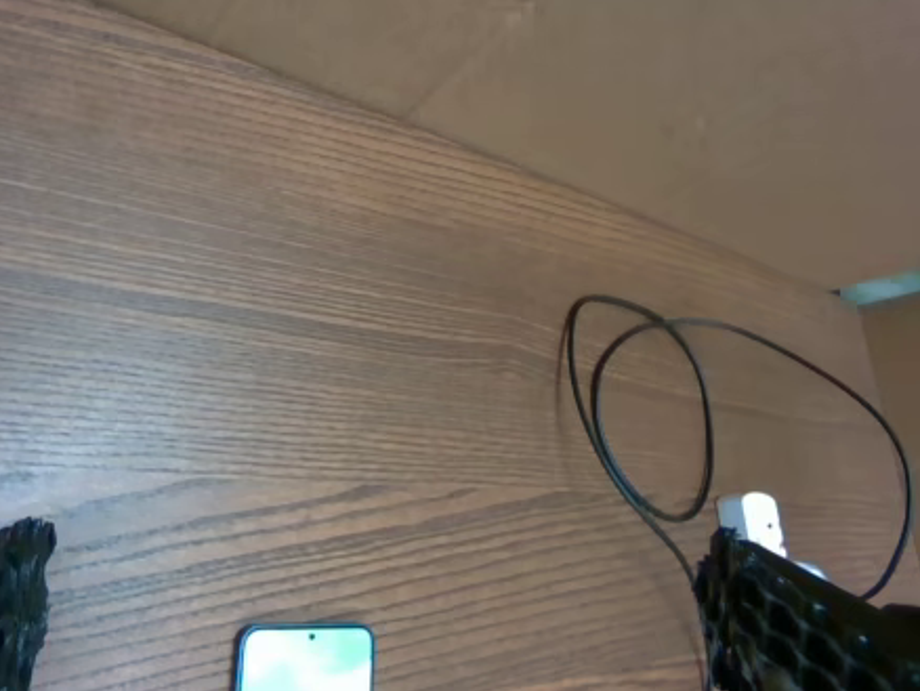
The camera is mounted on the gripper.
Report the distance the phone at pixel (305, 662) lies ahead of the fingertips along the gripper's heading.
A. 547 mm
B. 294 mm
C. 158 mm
C.
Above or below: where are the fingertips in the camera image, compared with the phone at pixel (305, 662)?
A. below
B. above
B.
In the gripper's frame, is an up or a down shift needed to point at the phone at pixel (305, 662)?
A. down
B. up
A.
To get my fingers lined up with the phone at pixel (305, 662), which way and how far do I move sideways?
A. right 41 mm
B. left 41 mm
B.
